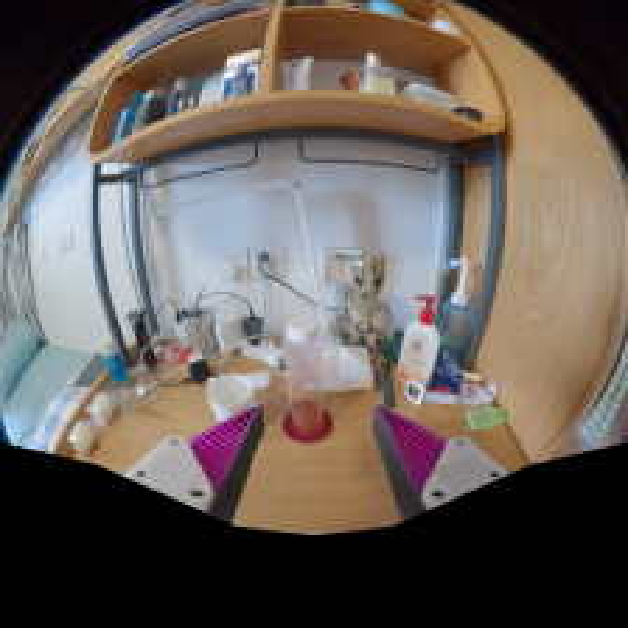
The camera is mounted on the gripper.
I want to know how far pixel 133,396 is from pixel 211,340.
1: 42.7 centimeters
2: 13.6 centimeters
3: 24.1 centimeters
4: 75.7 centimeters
3
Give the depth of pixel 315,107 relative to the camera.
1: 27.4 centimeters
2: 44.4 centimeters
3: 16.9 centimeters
1
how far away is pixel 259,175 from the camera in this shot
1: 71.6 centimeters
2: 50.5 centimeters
2
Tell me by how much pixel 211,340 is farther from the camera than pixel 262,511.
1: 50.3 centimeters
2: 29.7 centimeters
2
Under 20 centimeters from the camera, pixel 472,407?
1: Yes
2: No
2
